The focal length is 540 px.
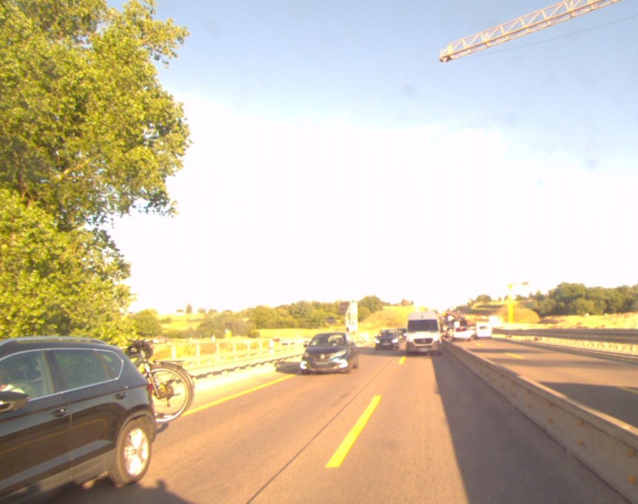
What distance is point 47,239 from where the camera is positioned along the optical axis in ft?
78.6

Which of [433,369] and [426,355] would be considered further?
[426,355]

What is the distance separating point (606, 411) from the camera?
8.62m

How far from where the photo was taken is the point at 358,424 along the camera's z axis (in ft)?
30.6

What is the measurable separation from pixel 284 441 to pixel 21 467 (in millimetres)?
4548

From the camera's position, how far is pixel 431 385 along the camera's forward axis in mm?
14443

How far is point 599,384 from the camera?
487 inches

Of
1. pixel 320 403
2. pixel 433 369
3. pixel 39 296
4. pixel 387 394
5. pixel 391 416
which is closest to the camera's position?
pixel 391 416

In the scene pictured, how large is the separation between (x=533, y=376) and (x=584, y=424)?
10.9 metres

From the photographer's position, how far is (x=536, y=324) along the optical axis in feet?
163

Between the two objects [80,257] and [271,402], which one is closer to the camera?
[271,402]

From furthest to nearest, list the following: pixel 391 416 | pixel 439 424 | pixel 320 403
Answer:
pixel 320 403 → pixel 391 416 → pixel 439 424

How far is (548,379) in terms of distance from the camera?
46.3 feet

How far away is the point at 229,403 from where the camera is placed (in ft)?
44.0

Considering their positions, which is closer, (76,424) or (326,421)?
(76,424)

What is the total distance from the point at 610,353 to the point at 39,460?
24724 millimetres

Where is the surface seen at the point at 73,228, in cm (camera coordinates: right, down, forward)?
(-1336, -107, 3442)

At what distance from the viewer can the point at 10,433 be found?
13.8 ft

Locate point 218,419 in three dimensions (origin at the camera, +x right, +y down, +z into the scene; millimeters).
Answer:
(-1924, 3366, 11042)

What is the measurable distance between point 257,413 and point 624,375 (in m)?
10.5

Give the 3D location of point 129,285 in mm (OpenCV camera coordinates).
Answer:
(-11295, 2345, 36616)

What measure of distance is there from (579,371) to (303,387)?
28.9ft

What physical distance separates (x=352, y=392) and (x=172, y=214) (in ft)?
99.7
